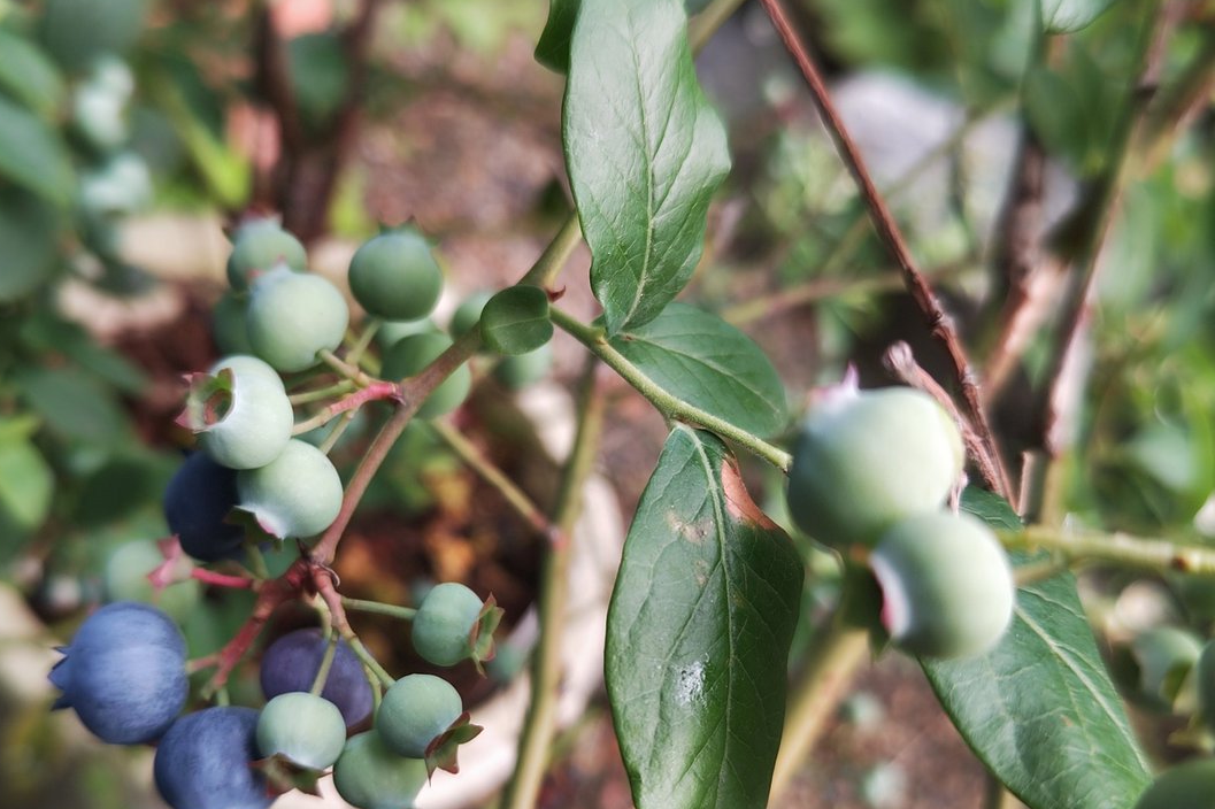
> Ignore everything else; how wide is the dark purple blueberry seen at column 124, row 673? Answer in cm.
1.4
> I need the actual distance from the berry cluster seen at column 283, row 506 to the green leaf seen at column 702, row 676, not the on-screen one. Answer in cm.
4.0
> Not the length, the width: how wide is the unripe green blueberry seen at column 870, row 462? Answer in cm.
1.4
